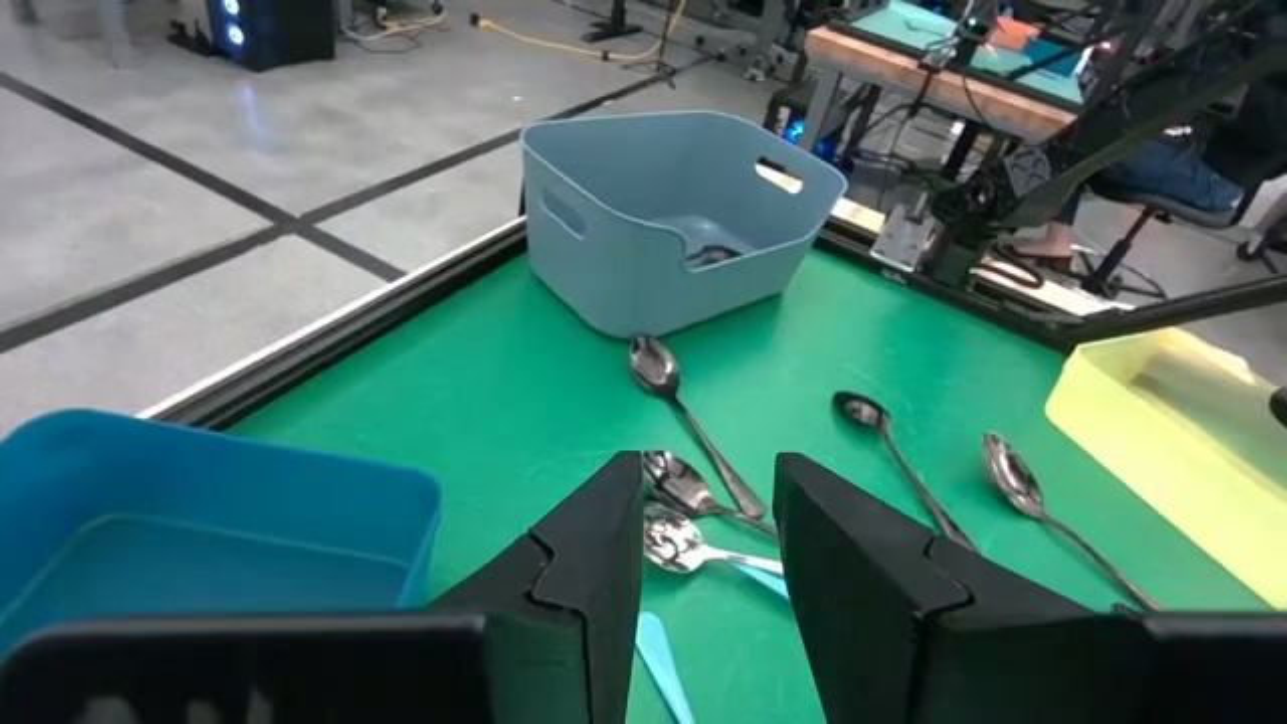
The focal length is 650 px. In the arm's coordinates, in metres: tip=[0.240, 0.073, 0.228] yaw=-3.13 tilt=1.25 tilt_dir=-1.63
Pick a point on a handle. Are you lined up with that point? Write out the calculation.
Handle: at (749, 501)
Going straight down, the gripper lands: below the image
Error right in the image ≈ 0.105 m
Error up in the image ≈ 0.203 m
Image right, in the arm's axes = (cos(yaw), sin(yaw)) = (cos(-3.13), sin(-3.13)) = (-1.000, -0.012)
Image up, in the arm's axes = (-sin(yaw), cos(yaw)) = (0.012, -1.000)
Move = error right × image right + error up × image up = 0.105 × (-1.000, -0.012) + 0.203 × (0.012, -1.000) = (-0.103, -0.204) m
New position = tip + move = (0.240, 0.073) + (-0.103, -0.204) = (0.137, -0.131) m
Length of the move = √((-0.103)² + (-0.204)²) = 0.229 m
Lined up (within 0.02 m)? 0.229 ≥ 0.02, so no
